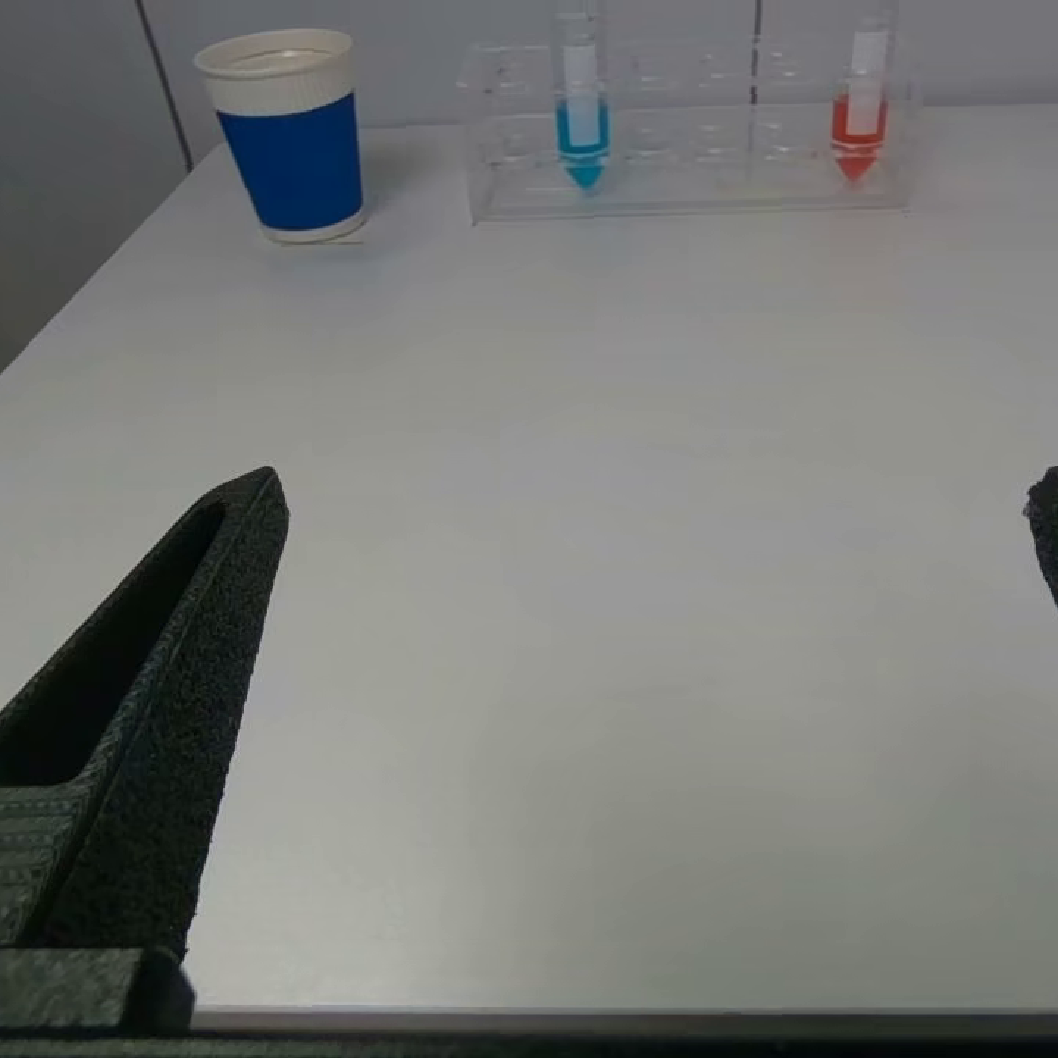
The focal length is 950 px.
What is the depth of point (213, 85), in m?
0.464
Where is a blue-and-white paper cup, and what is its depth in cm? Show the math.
Location: (276, 71)
Opposite edges: (228, 141), (355, 131)
Apparent span = √((355 - 228)² + (141 - 131)²) = 127 px
Actual span ≈ 6.4 cm
Distance = focal length × actual span / apparent span = 950 × 6.4 / 127 = 47.9 cm
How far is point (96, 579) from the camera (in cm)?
31.7
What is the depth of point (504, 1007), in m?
0.205
